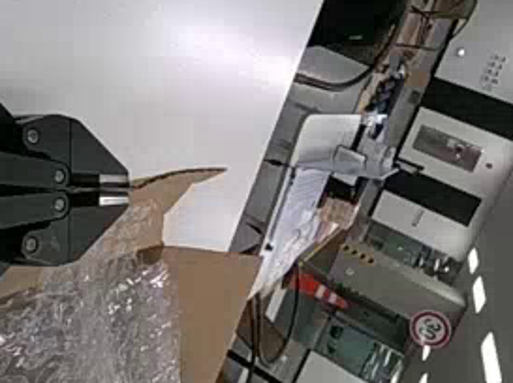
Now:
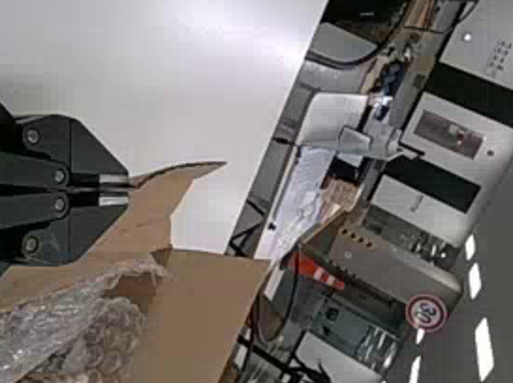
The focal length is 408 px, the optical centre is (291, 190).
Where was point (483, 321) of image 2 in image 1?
[489, 336]
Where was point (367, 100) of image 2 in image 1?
[361, 119]
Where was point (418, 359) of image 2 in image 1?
[425, 376]
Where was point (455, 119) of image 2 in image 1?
[453, 132]
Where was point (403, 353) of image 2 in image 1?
[409, 371]
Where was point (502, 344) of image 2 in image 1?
[509, 359]
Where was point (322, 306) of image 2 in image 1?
[325, 325]
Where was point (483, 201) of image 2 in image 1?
[484, 214]
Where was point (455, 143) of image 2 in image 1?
[454, 157]
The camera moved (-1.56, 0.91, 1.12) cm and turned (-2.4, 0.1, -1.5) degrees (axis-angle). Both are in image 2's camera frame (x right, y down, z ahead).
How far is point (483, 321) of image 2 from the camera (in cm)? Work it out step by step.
In image 1: (489, 336)
Lens distortion: small
Corrected for the turn = (489, 336) rotated by (2.4, -0.1, 1.5) degrees = (482, 322)
Parallax in x = 482 − 483 = -1 px, too small to triangulate
Estimated depth ≈ 570.4 cm
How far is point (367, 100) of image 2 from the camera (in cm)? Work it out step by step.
In image 1: (361, 119)
Lens distortion: small
Corrected for the turn = (361, 119) rotated by (2.4, -0.1, 1.5) degrees = (363, 103)
Parallax in x = 363 − 367 = -4 px, too small to triangulate
Estimated depth ≈ 154.4 cm
